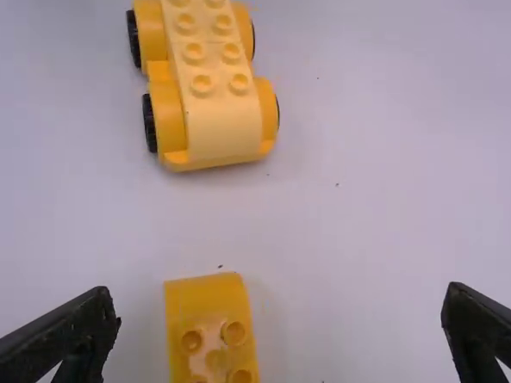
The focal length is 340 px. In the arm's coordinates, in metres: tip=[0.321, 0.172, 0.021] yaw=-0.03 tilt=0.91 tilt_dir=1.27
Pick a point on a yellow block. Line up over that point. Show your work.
Yellow block: at (209, 323)
Where the gripper would land: (247, 310)
Gap right in the image: about -0.014 m
Gap up in the image: about -0.004 m
Image right, in the arm's axes = (cos(yaw), sin(yaw)) = (cos(-0.03), sin(-0.03)) = (1.000, -0.030)
Image up, in the arm's axes = (-sin(yaw), cos(yaw)) = (0.030, 1.000)
Move = gap right * image right + gap up * image up = -0.014 * (1.000, -0.030) + (-0.004) * (0.030, 1.000) = (-0.014, -0.004) m
Goal = tip + move = (0.321, 0.172) + (-0.014, -0.004) = (0.307, 0.168) m
Length of the move = sqrt((-0.014)^2 + (-0.004)^2) = 0.015 m
Lined up already (within 0.02 m)? 0.015 < 0.02, so yes
